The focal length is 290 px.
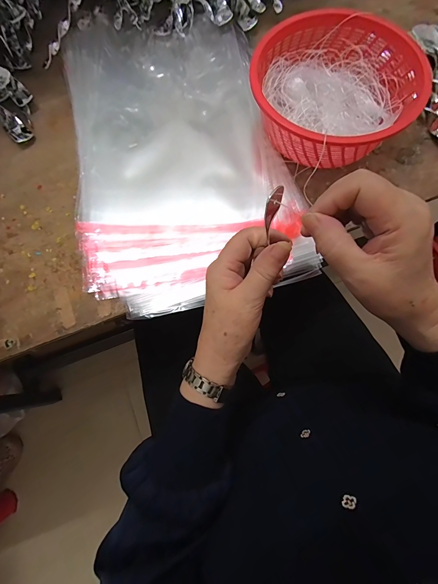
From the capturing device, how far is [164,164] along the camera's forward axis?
0.361 m

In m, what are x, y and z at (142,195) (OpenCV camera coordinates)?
(-0.092, -0.116, 0.351)

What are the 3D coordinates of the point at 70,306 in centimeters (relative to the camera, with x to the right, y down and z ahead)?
(-16.7, 1.6, 32.7)

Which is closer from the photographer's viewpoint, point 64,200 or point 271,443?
point 271,443

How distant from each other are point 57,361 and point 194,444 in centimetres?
83.2

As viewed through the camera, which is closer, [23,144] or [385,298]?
[385,298]

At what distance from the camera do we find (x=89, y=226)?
1.087ft

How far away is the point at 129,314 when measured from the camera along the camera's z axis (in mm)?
315

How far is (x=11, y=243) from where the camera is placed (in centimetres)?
34.9

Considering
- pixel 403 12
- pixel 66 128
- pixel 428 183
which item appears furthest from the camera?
pixel 403 12

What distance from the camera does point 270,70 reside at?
348mm

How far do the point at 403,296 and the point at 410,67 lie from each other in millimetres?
286

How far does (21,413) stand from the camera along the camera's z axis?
85.4 cm

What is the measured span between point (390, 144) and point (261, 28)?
0.265m

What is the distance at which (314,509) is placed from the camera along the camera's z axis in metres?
0.288

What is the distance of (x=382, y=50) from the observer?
338mm

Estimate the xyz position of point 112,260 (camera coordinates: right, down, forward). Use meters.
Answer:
(-0.117, -0.035, 0.320)

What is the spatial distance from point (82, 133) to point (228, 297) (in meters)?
0.299

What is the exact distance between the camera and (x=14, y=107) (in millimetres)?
386

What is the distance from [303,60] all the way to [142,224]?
28.5 centimetres

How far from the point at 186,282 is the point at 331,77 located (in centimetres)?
31.6

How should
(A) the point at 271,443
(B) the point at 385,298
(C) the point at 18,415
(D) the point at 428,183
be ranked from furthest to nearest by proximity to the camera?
(C) the point at 18,415, (D) the point at 428,183, (A) the point at 271,443, (B) the point at 385,298

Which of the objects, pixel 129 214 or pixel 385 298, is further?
pixel 129 214
